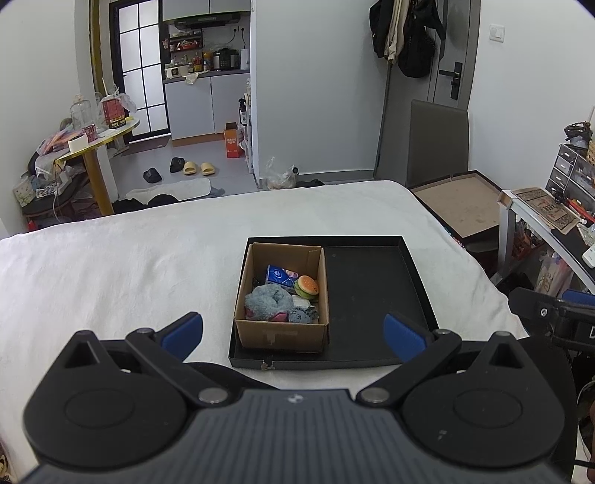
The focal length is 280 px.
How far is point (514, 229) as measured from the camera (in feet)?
2.022

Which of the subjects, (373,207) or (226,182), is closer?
(373,207)

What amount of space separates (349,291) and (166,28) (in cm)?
308.3

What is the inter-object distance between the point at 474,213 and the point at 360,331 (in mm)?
659

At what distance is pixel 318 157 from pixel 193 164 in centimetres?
96.6

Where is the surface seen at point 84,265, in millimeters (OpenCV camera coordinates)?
(-590, 50, 616)

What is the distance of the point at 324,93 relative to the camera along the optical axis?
1.515m

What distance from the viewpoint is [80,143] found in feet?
2.434

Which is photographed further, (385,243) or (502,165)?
(502,165)

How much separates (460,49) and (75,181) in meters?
2.031

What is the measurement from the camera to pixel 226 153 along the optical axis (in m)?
2.270

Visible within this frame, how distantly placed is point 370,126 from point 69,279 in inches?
73.30

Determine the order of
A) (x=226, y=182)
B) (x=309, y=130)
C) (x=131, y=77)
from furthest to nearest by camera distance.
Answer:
1. (x=131, y=77)
2. (x=226, y=182)
3. (x=309, y=130)

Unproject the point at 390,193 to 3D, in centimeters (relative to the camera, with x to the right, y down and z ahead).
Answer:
(33.3, -19.0, 90.7)

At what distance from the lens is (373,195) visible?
89.7 centimetres

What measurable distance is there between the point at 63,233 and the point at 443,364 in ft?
3.514

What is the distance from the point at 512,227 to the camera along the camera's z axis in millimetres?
587

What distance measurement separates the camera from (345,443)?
1.73 inches

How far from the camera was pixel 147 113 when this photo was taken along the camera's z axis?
2.533m

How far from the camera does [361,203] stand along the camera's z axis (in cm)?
85.5

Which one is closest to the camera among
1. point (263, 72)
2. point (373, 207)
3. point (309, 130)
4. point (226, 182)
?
point (373, 207)

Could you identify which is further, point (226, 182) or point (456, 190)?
point (226, 182)

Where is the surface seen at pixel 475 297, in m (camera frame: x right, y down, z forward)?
(0.420, 0.114, 0.533)
